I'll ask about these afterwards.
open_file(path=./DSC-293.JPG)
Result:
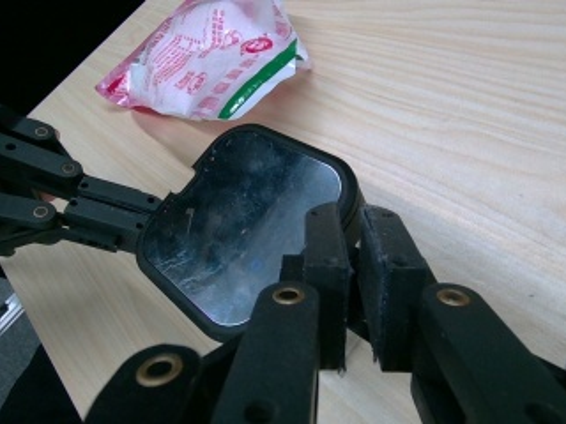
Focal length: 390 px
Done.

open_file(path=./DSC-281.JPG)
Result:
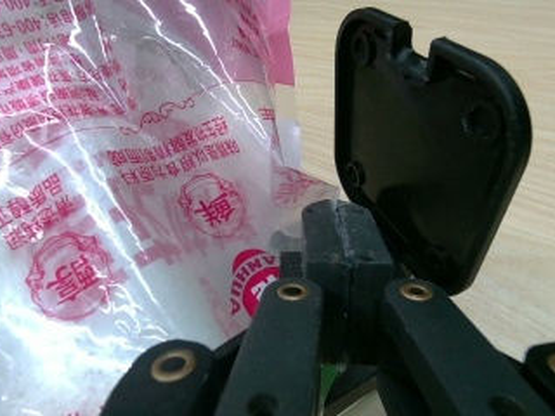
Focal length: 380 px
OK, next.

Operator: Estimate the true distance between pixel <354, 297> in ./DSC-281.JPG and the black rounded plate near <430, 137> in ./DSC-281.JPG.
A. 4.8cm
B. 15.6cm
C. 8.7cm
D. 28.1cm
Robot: A
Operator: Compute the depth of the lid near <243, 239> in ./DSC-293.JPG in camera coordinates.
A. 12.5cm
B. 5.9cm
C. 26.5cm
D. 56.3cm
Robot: A
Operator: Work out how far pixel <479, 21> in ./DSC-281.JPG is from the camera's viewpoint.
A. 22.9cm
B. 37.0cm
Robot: B
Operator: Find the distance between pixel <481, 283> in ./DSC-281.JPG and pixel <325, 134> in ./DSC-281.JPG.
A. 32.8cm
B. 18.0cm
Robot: B
